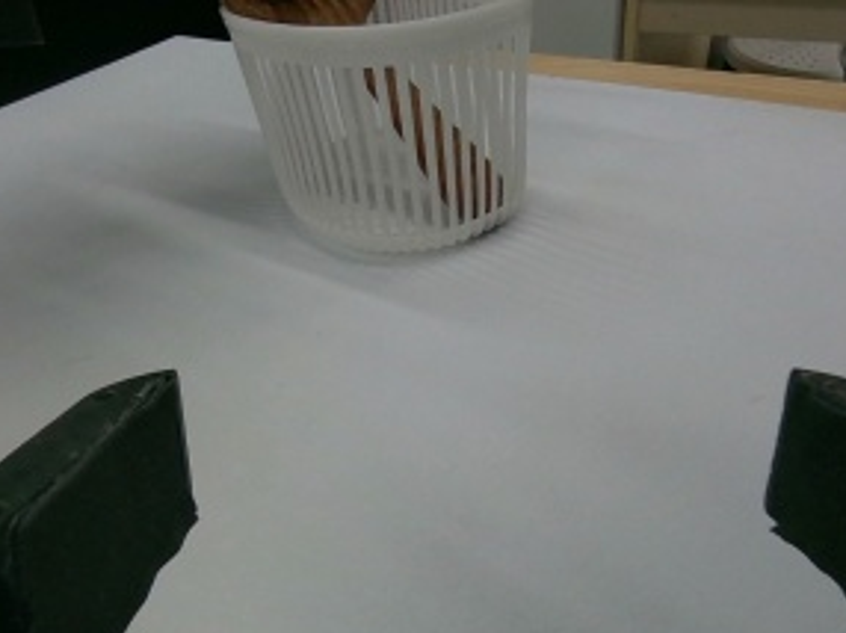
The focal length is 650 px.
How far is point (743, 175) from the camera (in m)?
0.296
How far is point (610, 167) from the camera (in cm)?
31.8
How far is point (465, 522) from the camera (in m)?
0.177
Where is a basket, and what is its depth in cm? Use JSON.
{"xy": [388, 125], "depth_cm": 23.8}
